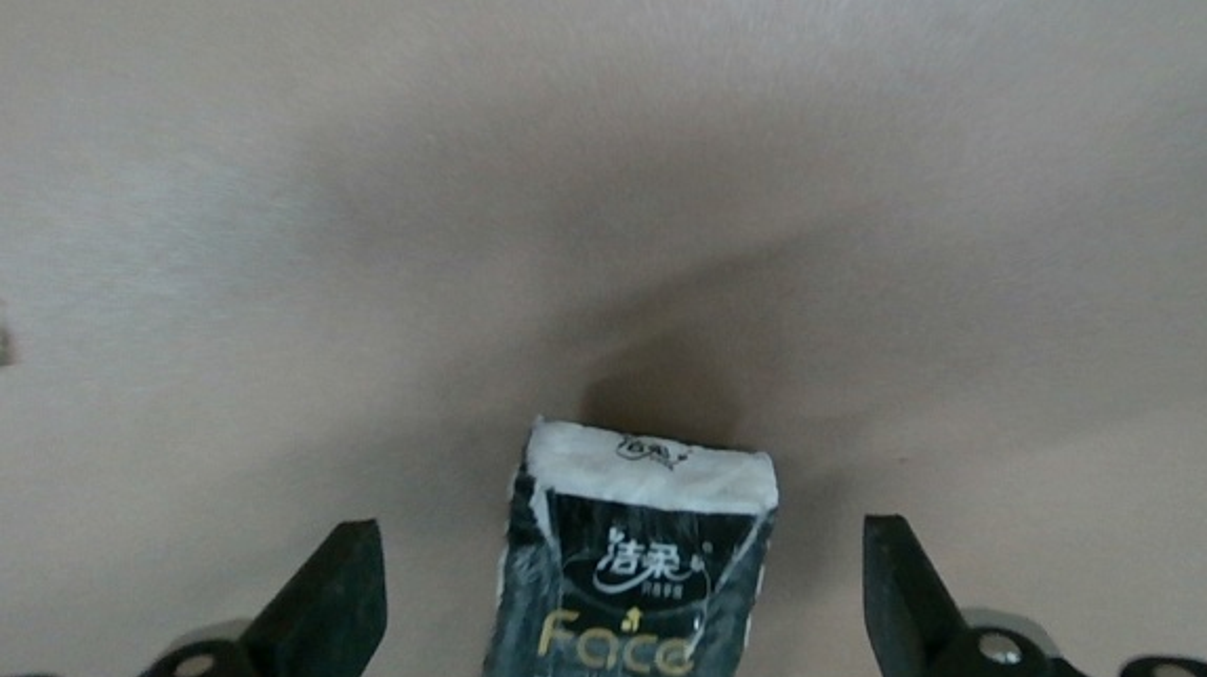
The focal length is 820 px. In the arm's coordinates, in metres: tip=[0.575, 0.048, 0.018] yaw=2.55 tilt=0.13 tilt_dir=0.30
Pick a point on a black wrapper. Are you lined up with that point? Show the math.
Black wrapper: at (631, 614)
Where the gripper would land: (625, 528)
Gap right in the image ≈ 0.001 m
Gap up in the image ≈ -0.019 m
Image right, in the arm's axes = (cos(yaw), sin(yaw)) = (cos(2.55), sin(2.55)) = (-0.830, 0.558)
Image up, in the arm's axes = (-sin(yaw), cos(yaw)) = (-0.558, -0.830)
Move = gap right * image right + gap up * image up = 0.001 * (-0.830, 0.558) + (-0.019) * (-0.558, -0.830) = (0.010, 0.016) m
New position = tip + move = (0.575, 0.048) + (0.010, 0.016) = (0.585, 0.064) m
Length of the move = sqrt(0.010^2 + 0.016^2) = 0.019 m
Lined up (within 0.02 m)? 0.019 < 0.02, so yes
